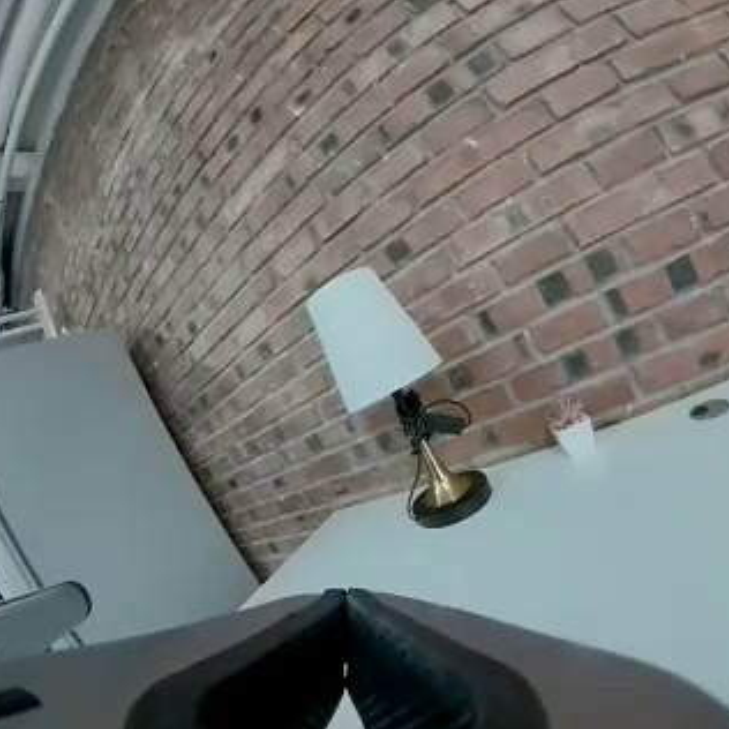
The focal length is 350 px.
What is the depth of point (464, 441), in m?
0.605
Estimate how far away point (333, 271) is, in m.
0.613
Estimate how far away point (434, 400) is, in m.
0.606
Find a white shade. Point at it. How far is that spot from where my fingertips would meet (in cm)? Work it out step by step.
Where the fingertips would meet: pixel (323, 582), depth: about 10.7 cm
White shade: pixel (372, 342), depth: about 44.9 cm
Ahead = object depth - fingertip depth = 44.9 - 10.7 = 34.2 cm
Right of the fingertips: about 4.3 cm
Down from the fingertips: about -15.2 cm
Distance = sqrt(ahead^2 + right^2 + down^2) = sqrt(34.2^2 + 4.3^2 + (-15.2)^2) = 37.7 cm
